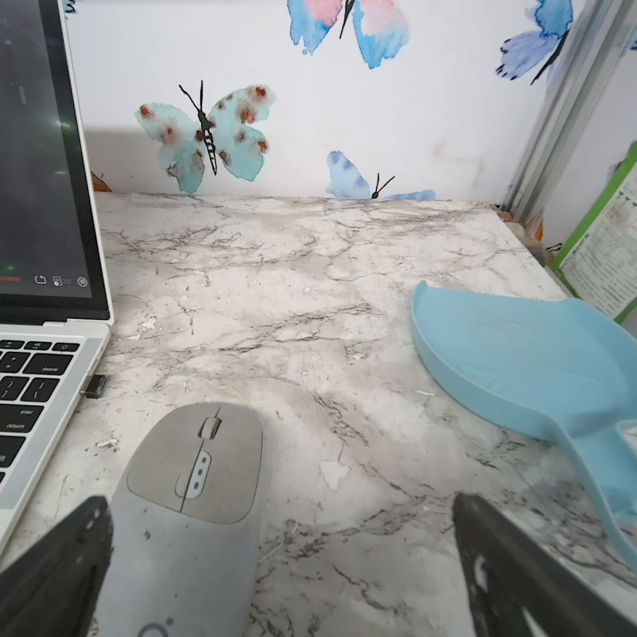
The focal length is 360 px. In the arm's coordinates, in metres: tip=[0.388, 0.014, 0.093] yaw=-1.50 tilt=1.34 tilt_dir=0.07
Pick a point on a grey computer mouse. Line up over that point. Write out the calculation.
Grey computer mouse: at (178, 587)
Going straight down, the gripper lands at: (281, 614)
Gap right in the picture ≈ -0.040 m
Gap up in the picture ≈ 0.002 m
Picture right, in the arm's axes = (cos(yaw), sin(yaw)) = (cos(-1.50), sin(-1.50)) = (0.071, -0.997)
Picture up, in the arm's axes = (-sin(yaw), cos(yaw)) = (0.997, 0.071)
Move = gap right × picture right + gap up × picture up = -0.040 × (0.071, -0.997) + 0.002 × (0.997, 0.071) = (-0.001, 0.040) m
Goal = tip + move = (0.388, 0.014) + (-0.001, 0.040) = (0.387, 0.054) m
Length of the move = √((-0.001)² + 0.040²) = 0.040 m
Lined up already (within 0.02 m)? 0.040 ≥ 0.02, so no
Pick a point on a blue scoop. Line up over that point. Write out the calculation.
Blue scoop: at (542, 366)
Going straight down, the gripper lands at: (281, 614)
Gap right in the picture ≈ 0.169 m
Gap up in the picture ≈ 0.119 m
Picture right, in the arm's axes = (cos(yaw), sin(yaw)) = (cos(-1.50), sin(-1.50)) = (0.071, -0.997)
Picture up, in the arm's axes = (-sin(yaw), cos(yaw)) = (0.997, 0.071)
Move = gap right × picture right + gap up × picture up = 0.169 × (0.071, -0.997) + 0.119 × (0.997, 0.071) = (0.131, -0.160) m
Goal = tip + move = (0.388, 0.014) + (0.131, -0.160) = (0.519, -0.146) m
Length of the move = √(0.131² + (-0.160)²) = 0.207 m
Lined up already (within 0.02 m)? 0.207 ≥ 0.02, so no
